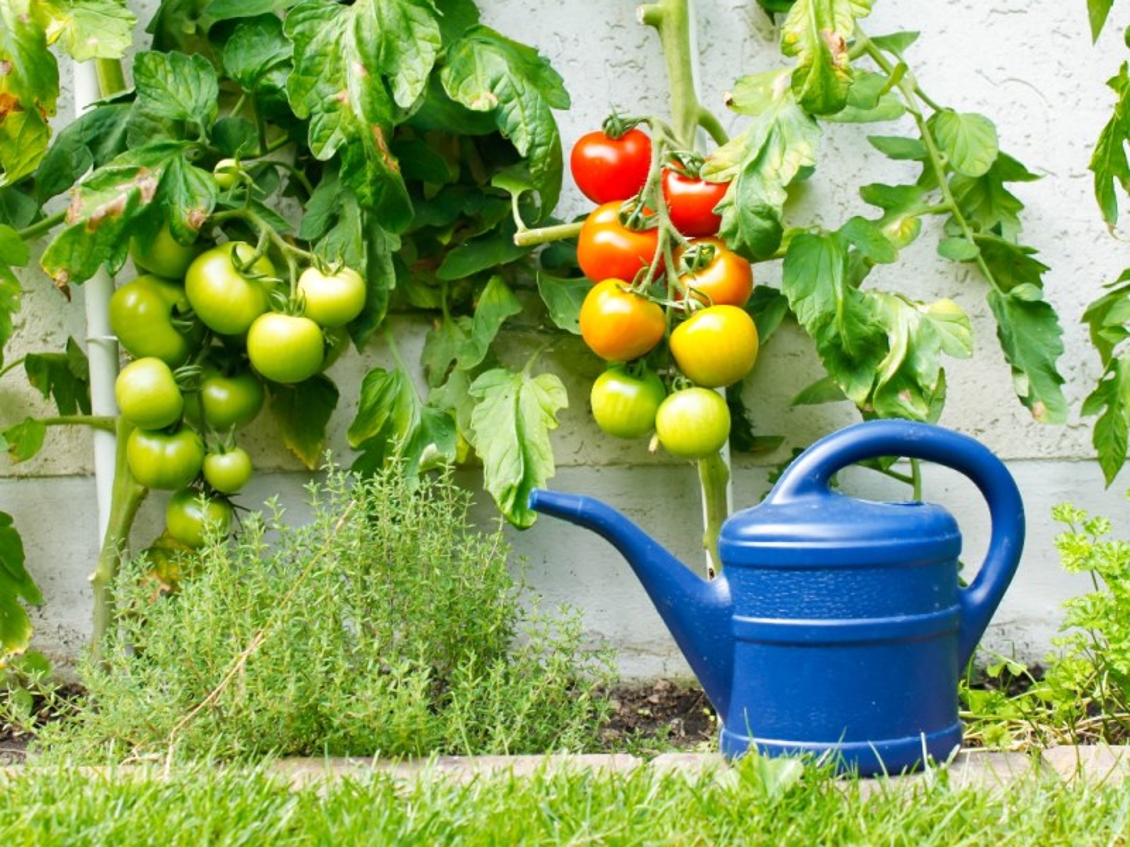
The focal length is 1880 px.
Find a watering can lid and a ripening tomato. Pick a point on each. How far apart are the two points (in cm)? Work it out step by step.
Watering can lid: pixel (839, 534), depth ~ 122.1 cm
Ripening tomato: pixel (154, 319), depth ~ 156.8 cm
Offset in the image plane ~ 54.5 cm
Depth offset = 156.8 - 122.1 = 34.7 cm
Distance = sqrt(offset in the image plane**2 + depth offset**2) = sqrt(54.5**2 + 34.7**2) = 64.6 cm
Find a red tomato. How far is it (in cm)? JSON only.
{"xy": [620, 322], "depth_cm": 145.5}
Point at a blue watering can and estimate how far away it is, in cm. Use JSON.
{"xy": [831, 603], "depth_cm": 122.1}
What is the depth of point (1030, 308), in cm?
156.7
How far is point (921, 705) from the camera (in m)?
1.236
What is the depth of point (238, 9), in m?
1.595
